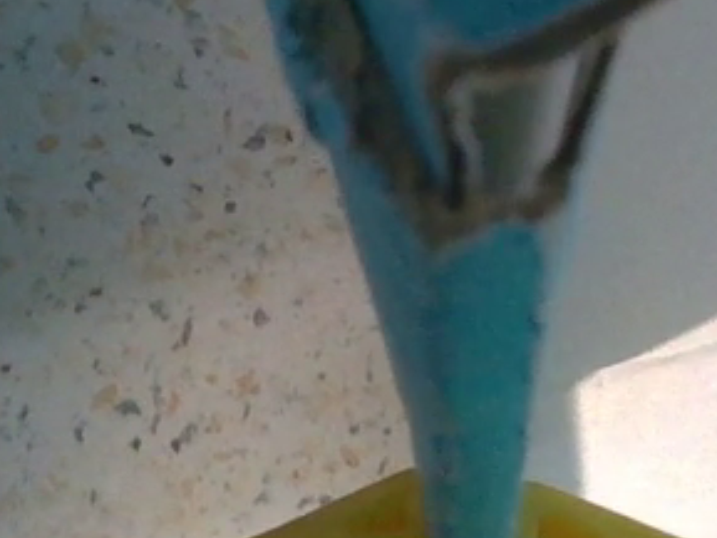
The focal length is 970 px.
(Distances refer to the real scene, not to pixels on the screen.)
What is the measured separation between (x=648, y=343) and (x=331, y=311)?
0.159ft

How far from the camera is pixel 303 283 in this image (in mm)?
127

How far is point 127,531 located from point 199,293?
3.1 centimetres

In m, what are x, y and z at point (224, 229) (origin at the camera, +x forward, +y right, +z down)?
(0.121, -0.016, -0.005)

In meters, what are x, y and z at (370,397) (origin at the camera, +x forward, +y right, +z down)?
(0.134, 0.002, 0.017)

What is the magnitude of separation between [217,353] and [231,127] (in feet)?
0.09

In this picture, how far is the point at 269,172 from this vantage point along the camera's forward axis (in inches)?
4.78

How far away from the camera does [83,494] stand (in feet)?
0.41

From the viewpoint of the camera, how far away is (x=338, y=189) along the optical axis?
12.1 centimetres

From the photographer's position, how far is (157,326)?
0.400ft

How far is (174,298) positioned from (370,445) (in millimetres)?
34

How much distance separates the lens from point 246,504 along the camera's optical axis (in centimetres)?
13.2

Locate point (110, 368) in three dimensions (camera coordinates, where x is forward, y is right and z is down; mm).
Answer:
(122, -30, 12)

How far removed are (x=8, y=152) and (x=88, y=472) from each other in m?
0.04

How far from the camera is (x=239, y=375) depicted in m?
0.13

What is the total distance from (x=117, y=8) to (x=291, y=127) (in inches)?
0.97

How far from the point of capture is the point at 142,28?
112 mm

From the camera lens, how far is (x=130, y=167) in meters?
0.12
